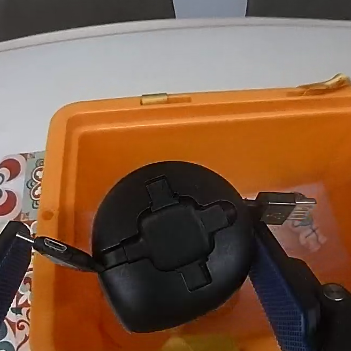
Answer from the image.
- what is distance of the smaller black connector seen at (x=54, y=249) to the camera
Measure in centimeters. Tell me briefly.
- The depth is 9.4 cm.
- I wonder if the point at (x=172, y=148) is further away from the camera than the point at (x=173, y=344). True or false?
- true
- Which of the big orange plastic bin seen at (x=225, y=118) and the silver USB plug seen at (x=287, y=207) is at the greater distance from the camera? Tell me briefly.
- The more distant is the big orange plastic bin.
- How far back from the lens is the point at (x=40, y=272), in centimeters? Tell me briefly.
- 16.6 cm from the camera.
